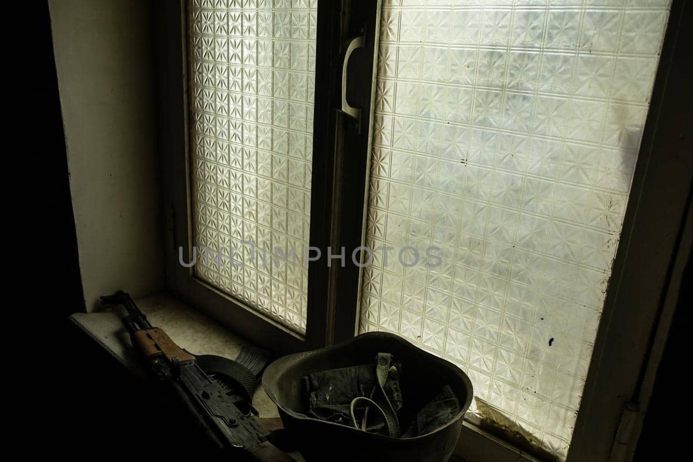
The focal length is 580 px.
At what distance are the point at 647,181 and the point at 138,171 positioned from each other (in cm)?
123

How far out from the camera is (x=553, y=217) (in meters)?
0.85

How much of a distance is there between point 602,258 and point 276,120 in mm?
690

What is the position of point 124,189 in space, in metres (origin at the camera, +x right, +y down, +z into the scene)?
(-0.60, -0.11, 1.52)

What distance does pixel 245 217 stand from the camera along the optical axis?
1343 millimetres

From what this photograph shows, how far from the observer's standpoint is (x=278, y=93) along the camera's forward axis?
1188 mm

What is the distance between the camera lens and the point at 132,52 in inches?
57.2

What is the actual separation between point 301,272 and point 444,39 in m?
0.57

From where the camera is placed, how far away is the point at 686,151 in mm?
710

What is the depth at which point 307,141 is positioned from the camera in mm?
1155

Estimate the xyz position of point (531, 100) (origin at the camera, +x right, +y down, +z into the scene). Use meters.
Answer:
(0.26, -0.18, 0.84)

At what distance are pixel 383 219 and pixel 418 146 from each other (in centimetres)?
15

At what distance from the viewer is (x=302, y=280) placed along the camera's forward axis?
4.09ft

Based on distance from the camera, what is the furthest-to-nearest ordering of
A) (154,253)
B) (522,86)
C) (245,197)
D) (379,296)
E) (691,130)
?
(154,253) → (245,197) → (379,296) → (522,86) → (691,130)

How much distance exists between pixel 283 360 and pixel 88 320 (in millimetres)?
785

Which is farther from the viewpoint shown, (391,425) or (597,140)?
(391,425)

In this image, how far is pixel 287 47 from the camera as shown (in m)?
1.15

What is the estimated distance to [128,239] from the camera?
61.8 inches

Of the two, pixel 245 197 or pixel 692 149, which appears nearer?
pixel 692 149

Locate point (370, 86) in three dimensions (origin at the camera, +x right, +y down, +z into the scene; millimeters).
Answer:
(39, -246, 997)

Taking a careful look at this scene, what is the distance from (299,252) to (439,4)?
1.86 feet

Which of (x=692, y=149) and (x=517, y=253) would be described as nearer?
(x=692, y=149)

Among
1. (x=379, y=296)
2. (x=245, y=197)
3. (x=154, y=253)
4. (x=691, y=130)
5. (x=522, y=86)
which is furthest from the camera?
(x=154, y=253)
